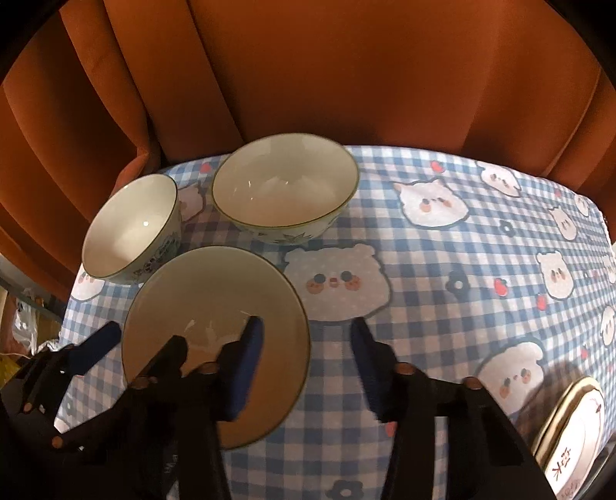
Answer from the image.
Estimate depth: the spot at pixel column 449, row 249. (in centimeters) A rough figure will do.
22 cm
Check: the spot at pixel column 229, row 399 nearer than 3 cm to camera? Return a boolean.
false
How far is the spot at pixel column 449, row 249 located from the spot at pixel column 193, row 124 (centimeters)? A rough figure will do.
35 cm
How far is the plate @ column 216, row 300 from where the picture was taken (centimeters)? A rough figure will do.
16 cm
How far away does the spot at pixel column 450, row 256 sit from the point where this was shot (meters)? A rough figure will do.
0.22 m
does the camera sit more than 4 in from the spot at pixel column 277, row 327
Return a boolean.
true
